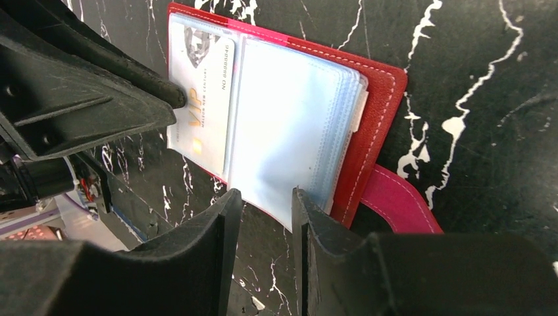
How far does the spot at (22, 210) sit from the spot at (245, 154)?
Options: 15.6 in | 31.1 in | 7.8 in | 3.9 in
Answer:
15.6 in
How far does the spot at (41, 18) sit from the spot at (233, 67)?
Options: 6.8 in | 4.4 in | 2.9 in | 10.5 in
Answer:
4.4 in
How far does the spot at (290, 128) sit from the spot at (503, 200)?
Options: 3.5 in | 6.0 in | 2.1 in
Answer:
3.5 in
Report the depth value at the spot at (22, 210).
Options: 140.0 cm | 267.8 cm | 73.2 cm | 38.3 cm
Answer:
38.3 cm
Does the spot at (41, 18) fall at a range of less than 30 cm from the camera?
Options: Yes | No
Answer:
Yes
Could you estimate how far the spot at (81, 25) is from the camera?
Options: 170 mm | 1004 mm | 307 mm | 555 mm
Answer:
170 mm
